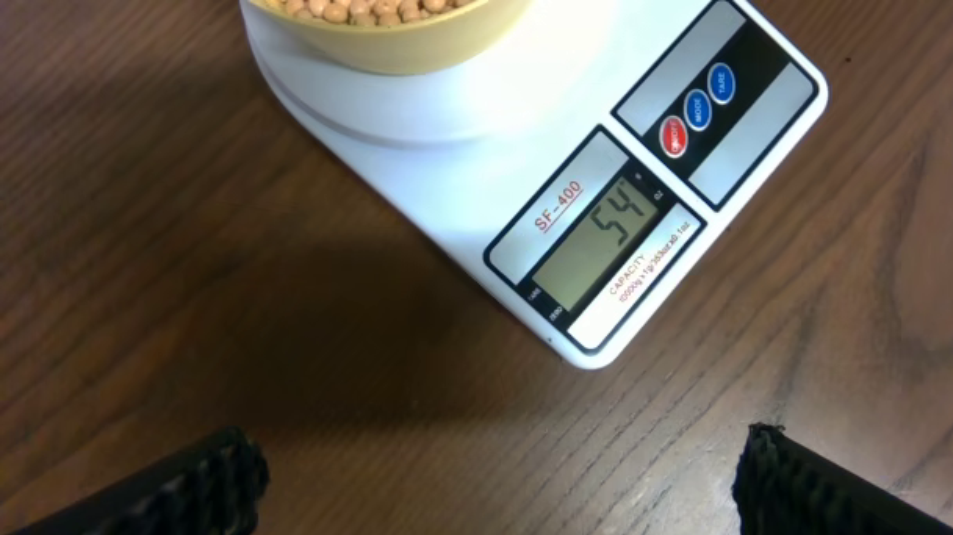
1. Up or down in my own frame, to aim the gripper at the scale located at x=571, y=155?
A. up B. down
A. up
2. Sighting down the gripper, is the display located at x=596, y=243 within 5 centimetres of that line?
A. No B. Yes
B. Yes
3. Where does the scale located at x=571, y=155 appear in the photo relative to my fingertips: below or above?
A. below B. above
B. above
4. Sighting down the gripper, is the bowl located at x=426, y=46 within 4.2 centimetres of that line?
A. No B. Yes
A. No
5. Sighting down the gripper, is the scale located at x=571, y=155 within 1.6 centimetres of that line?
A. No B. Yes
A. No
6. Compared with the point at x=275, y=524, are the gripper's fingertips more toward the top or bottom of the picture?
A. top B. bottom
A. top
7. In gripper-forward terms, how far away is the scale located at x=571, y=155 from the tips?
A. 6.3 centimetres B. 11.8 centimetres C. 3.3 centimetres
B. 11.8 centimetres
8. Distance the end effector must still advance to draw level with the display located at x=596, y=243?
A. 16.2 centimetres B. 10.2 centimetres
B. 10.2 centimetres
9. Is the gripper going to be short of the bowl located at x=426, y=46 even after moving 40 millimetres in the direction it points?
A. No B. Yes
B. Yes
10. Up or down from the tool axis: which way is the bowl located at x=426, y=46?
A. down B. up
B. up
